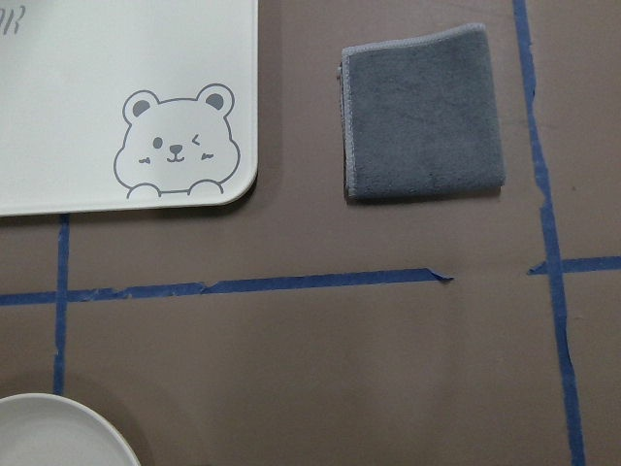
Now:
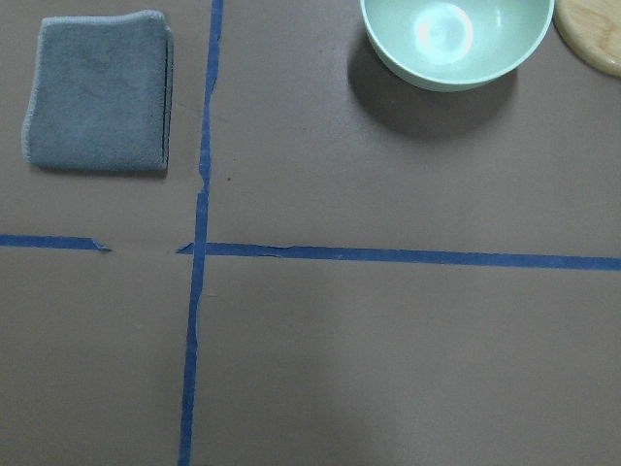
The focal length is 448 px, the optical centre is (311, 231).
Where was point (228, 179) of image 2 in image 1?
[572, 188]
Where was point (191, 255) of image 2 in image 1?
[546, 275]
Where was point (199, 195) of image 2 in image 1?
[542, 209]
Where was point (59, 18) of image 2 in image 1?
[360, 47]
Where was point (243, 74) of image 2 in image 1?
[565, 78]
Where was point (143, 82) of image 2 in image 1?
[469, 97]
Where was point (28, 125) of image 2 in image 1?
[350, 156]
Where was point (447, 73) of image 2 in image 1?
out of view
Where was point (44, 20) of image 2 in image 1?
[344, 50]
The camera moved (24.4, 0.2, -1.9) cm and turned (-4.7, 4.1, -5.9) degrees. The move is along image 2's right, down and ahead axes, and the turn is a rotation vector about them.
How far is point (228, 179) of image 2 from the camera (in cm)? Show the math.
Match in image 1: (572, 188)
Lens distortion: small
Without the rotation = (572, 188) rotated by (4.7, -4.1, 5.9) degrees = (538, 178)
Shift in x = 538 − 228 = 310 px
Pixels from centre = 538 − 311 = 227 px
Depth = (focal length × move right − pixels from centre × move ahead) / shift = (448 × 24.4 − 227 × (-1.9)) / 310 = (10931.2 − (-431.3)) / 310 = 11362.5 / 310 = 36.7 cm
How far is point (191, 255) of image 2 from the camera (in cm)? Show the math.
Match in image 1: (546, 275)
Lens distortion: small
Without the rotation = (546, 275) rotated by (4.7, -4.1, 5.9) degrees = (502, 259)
Shift in x = 502 − 191 = 311 px
Pixels from centre = 502 − 311 = 191 px
Depth = (focal length × move right − pixels from centre × move ahead) / shift = (448 × 24.4 − 191 × (-1.9)) / 311 = (10931.2 − (-362.9)) / 311 = 11294.1 / 311 = 36.3 cm
